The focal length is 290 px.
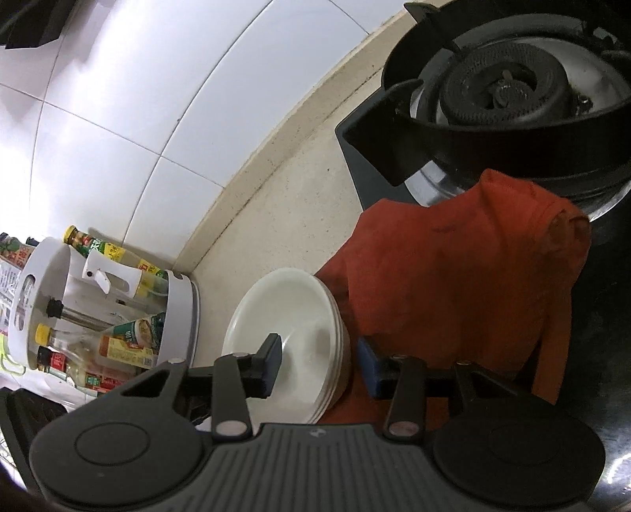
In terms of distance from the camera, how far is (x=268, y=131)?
39.6cm

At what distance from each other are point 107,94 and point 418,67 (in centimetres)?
41.2

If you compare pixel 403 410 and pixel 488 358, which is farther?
pixel 488 358

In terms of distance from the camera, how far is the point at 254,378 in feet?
0.32

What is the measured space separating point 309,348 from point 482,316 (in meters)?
0.11

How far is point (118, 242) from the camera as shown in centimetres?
51.3

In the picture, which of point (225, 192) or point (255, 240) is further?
point (225, 192)

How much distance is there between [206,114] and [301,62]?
0.498ft

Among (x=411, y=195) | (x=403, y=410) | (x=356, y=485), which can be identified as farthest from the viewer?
(x=411, y=195)

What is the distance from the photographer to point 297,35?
28.3 cm

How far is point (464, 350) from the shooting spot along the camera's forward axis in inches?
4.97

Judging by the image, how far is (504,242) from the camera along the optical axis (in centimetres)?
12.2

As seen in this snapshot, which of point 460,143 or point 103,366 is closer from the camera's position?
point 460,143

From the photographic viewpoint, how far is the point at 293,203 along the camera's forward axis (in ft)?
1.15

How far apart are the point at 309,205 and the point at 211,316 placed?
23.6cm

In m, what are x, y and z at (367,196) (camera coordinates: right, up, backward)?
(0.043, 0.066, -0.244)

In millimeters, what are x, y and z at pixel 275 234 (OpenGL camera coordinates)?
(-51, 49, -357)

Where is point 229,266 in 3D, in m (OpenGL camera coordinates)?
(-0.135, 0.011, -0.438)

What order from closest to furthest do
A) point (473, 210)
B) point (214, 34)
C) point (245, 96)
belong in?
point (473, 210) → point (214, 34) → point (245, 96)

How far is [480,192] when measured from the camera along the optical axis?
0.456 ft

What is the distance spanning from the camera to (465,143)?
0.388 ft

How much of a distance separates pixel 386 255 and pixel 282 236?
0.19 meters

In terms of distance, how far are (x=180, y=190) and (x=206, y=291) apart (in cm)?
18.2
